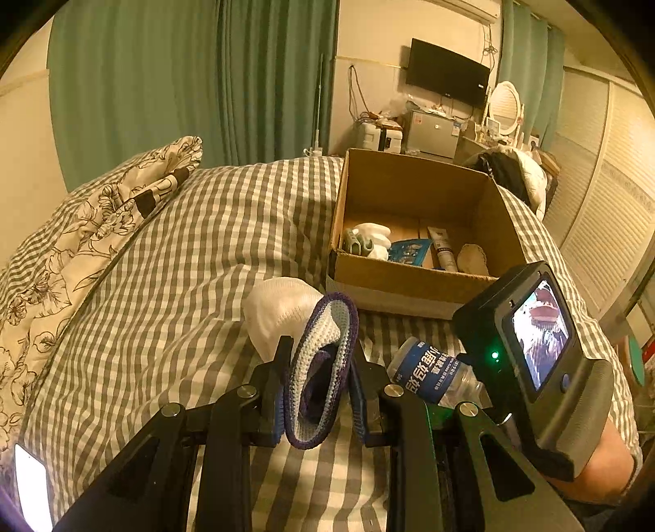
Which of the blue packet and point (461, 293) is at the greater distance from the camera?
The blue packet.
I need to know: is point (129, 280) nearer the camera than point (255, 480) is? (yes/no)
No.
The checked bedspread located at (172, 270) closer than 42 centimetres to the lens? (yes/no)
Yes.
